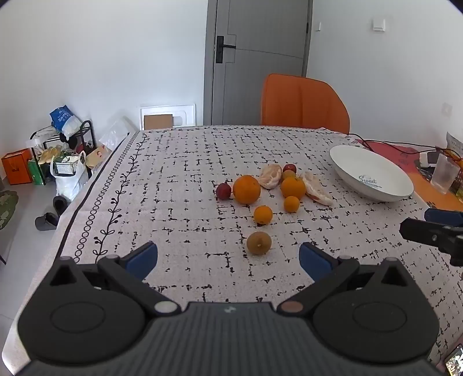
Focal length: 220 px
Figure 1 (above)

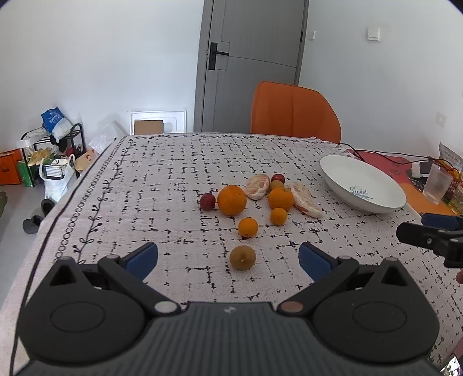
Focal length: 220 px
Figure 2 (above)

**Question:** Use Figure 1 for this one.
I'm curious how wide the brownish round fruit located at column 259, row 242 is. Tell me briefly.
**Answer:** Around 2.9 centimeters across.

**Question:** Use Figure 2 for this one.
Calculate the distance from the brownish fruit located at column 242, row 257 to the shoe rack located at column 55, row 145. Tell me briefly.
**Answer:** Approximately 192.7 centimeters.

